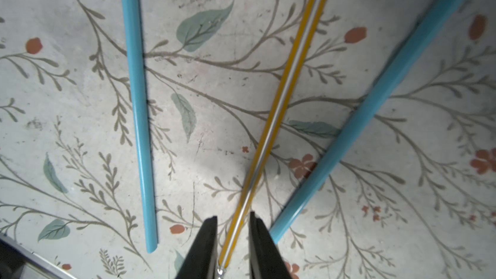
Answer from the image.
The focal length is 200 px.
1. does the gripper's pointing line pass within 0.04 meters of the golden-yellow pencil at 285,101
no
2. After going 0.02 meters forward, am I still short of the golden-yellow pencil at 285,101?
yes
